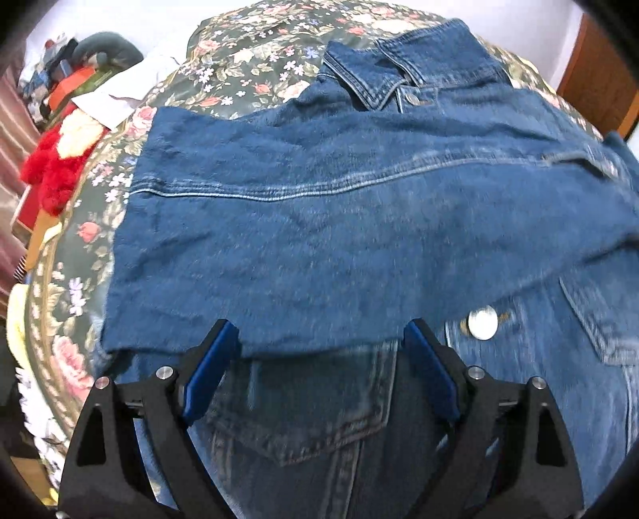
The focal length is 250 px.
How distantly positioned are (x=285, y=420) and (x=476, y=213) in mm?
155

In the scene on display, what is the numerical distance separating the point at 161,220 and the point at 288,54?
26.2 centimetres

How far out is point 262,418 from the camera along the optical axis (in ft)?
0.359

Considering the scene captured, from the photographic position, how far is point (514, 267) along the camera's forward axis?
3.97 inches

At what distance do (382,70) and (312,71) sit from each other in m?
0.086

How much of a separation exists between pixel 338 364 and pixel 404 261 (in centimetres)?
6.6

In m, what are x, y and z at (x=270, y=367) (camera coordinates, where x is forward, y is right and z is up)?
(0.125, -0.027, -0.061)

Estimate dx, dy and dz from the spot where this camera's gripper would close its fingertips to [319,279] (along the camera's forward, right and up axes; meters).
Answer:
(0.013, 0.000, 0.022)

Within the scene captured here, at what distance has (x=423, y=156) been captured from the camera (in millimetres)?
149

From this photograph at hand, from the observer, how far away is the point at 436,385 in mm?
72

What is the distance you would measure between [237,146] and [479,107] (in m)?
0.232

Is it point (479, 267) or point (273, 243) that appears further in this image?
point (273, 243)

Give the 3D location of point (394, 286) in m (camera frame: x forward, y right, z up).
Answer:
(0.129, 0.040, -0.016)

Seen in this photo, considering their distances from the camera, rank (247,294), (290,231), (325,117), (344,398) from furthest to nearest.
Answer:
1. (325,117)
2. (290,231)
3. (247,294)
4. (344,398)

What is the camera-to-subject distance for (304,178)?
0.172 metres

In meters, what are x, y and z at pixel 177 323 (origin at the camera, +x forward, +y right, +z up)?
(0.119, -0.081, -0.038)

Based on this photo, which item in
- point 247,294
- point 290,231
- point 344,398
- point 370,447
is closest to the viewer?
point 370,447

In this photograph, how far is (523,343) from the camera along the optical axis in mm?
81

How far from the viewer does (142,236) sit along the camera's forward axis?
0.408 ft

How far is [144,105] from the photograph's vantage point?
8.17 inches

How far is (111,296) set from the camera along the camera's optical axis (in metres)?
0.109

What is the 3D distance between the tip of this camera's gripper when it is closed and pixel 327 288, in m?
0.020

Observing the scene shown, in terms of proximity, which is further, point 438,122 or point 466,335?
point 438,122

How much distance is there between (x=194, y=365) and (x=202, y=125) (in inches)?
7.52

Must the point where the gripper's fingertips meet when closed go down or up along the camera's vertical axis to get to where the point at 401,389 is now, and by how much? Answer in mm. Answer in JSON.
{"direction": "down", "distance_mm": 28}

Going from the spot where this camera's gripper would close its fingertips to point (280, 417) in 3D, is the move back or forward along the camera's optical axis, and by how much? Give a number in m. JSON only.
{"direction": "back", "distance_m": 0.022}
